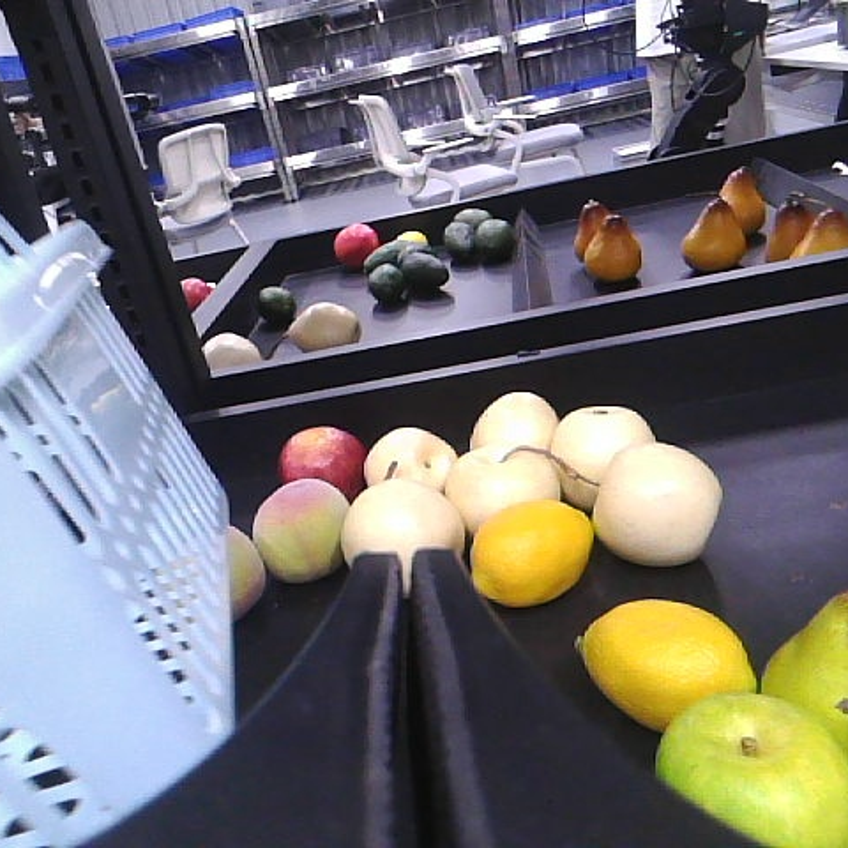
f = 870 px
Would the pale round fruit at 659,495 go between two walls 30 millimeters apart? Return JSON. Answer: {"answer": false}
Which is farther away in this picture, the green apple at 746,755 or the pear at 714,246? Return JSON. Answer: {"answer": "pear"}
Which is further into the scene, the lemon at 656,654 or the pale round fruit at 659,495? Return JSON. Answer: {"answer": "pale round fruit"}
